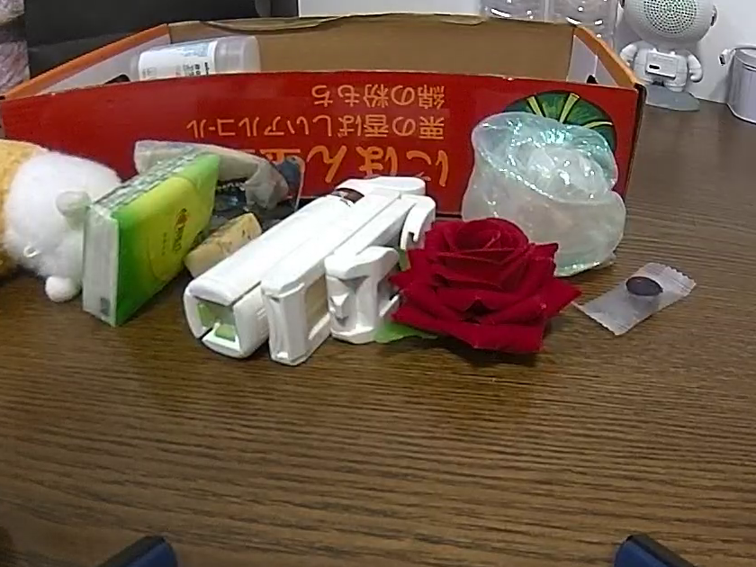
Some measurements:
Is pulling the rose @ (480, 285) to the right in the photo a way to move it away from the green tissue pack?
yes
In image pixel coordinates, with x growing rightward, does the green tissue pack have a smaller x value than the rose @ (480, 285)?
yes
